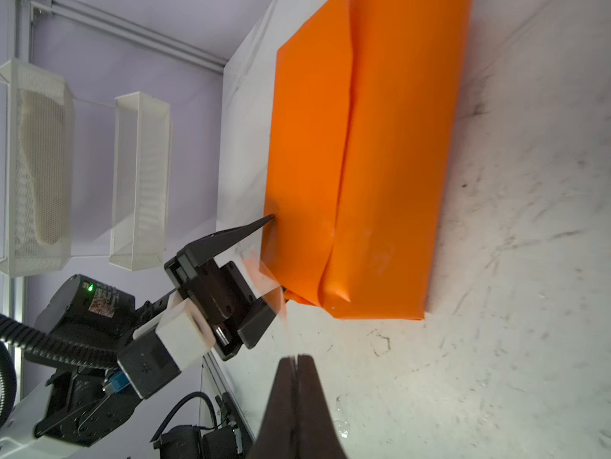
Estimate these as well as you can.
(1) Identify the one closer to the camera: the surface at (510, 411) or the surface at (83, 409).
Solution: The surface at (510, 411).
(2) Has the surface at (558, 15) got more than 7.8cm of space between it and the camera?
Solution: Yep.
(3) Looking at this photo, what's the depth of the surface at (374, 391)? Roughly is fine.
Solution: 24cm.
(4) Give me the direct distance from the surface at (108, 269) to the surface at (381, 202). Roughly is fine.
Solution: 68cm.
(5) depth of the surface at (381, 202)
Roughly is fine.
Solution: 16cm.
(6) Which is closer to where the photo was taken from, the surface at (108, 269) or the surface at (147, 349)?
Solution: The surface at (147, 349).
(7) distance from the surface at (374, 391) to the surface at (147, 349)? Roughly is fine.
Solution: 20cm.
